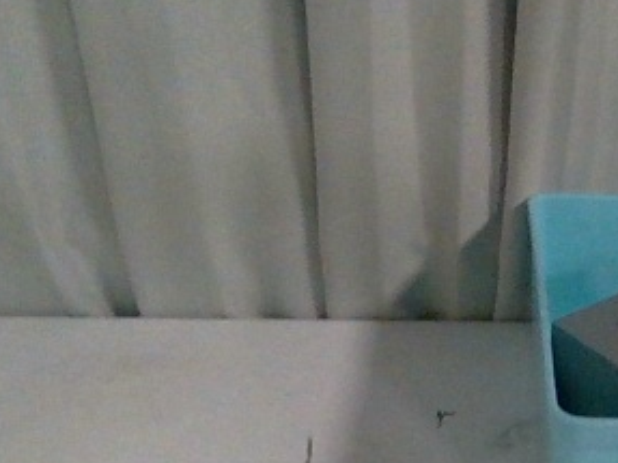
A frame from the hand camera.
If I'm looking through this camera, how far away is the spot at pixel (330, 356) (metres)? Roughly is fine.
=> 0.58 metres
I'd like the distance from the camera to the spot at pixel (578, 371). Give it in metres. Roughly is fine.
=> 0.43 metres
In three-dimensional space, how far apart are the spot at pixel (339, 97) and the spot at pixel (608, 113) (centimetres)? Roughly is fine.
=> 16 centimetres
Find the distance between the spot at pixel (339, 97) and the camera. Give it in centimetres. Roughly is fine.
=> 53 centimetres
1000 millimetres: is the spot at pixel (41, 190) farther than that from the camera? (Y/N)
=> N
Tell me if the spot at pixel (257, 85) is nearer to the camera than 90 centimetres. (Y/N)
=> Y
